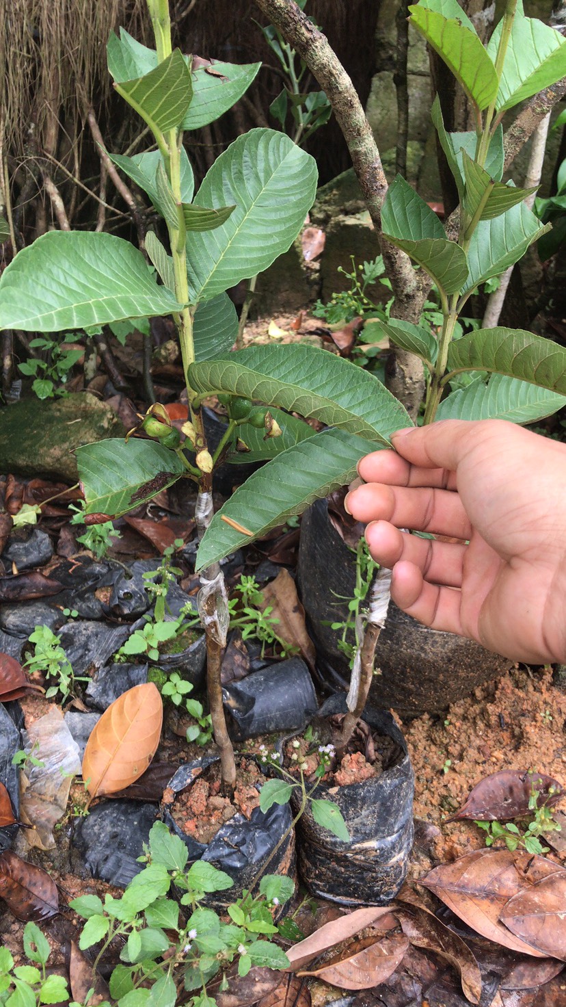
Quick check: width of the brown dead leaf near [487, 890]? (in centimeters) Format: JSON
Answer: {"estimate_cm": 7.1}
What's the spatial distance between the plastic grafting wrap near [372, 620] and the brown dead leaf near [487, 890]? (in centimeters) Format: JSON
Answer: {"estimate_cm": 29.1}
How wide do my fingers need to spread to hold the plastic grafting wrap near [372, 620]? (in centimeters) Format: JSON
Answer: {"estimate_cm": 1.8}
Need depth of the brown dead leaf near [487, 890] from the camera. (in centimeters) Format: JSON
Answer: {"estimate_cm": 67.3}
Regardless of distance from the camera, is the broad green leaf near [305, 386] or the plastic grafting wrap near [372, 620] bigger? Format: JSON
Answer: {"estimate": "broad green leaf"}
how big is the orange dried leaf near [123, 740] lengthwise
(in centimeters) Format: JSON
Answer: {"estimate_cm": 10.9}
What's the orange dried leaf near [123, 740]'s width? (in centimeters) Format: JSON
Answer: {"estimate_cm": 5.6}
Distance between the orange dried leaf near [123, 740] and the broad green leaf near [305, 386] please
(in centimeters) Format: JSON
Answer: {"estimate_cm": 39.3}
